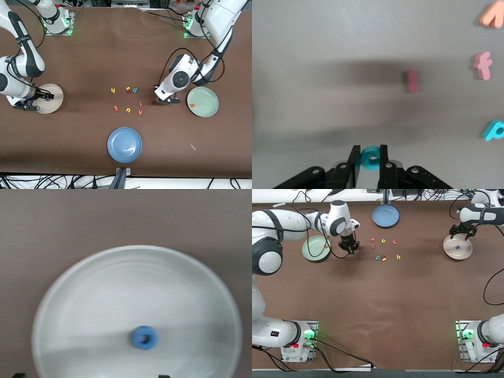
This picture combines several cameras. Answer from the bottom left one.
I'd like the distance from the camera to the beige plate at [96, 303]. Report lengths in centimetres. Roughly 22.1cm
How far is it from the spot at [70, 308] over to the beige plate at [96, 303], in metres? Roughly 0.026m
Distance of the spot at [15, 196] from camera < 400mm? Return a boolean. True
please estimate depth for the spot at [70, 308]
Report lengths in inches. Roughly 8.6in
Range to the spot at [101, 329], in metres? Roughly 0.227m
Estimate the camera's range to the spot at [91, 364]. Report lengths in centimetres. Roughly 23.3cm
